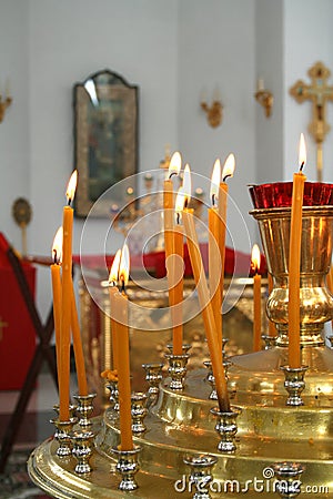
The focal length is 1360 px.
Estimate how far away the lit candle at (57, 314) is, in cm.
126.9
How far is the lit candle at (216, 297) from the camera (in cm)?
123.6
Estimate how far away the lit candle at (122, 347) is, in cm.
110.4
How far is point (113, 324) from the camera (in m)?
1.123
